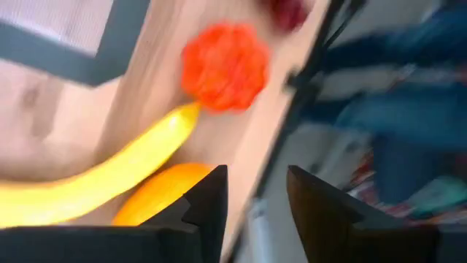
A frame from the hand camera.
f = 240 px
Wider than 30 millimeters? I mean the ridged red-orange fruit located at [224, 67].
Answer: Yes
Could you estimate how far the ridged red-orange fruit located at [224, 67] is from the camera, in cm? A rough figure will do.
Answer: Roughly 19 centimeters from the viewpoint.
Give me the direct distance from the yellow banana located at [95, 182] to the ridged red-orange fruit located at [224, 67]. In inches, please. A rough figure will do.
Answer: Approximately 5 inches.
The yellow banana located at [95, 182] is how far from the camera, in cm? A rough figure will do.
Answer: Depth: 18 centimeters.
